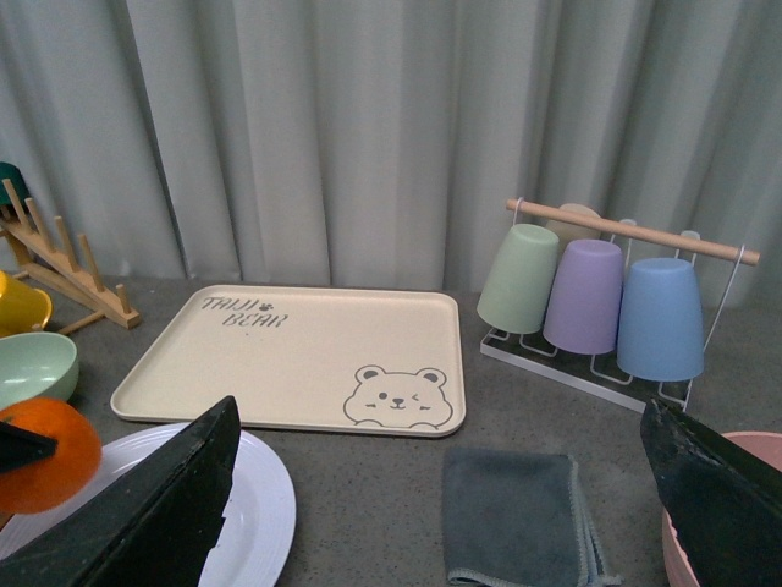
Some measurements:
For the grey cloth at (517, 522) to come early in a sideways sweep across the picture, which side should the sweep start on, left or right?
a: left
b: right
b

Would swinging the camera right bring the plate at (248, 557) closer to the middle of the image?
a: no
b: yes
a

